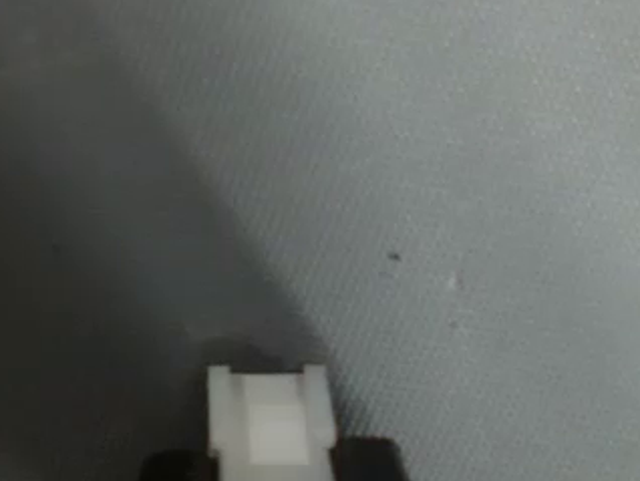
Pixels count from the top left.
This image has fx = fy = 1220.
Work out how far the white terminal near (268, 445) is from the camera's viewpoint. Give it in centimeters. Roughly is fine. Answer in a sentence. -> Looking through the camera, the white terminal near (268, 445) is about 11 centimeters away.
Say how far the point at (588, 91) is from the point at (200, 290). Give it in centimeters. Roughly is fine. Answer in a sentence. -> Between the point at (588, 91) and the point at (200, 290), the distance is 4 centimeters.
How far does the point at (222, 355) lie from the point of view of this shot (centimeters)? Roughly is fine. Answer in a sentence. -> The photo places the point at (222, 355) at a depth of 12 centimeters.
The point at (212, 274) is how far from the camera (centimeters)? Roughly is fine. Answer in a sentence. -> The photo places the point at (212, 274) at a depth of 12 centimeters.
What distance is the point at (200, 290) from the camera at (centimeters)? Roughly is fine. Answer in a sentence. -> Relative to the camera, the point at (200, 290) sits at a depth of 12 centimeters.
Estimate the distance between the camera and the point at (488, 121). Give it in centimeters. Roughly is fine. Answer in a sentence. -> The range from the camera to the point at (488, 121) is 12 centimeters.
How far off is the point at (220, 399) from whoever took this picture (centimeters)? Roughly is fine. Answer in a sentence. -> The range from the camera to the point at (220, 399) is 12 centimeters.
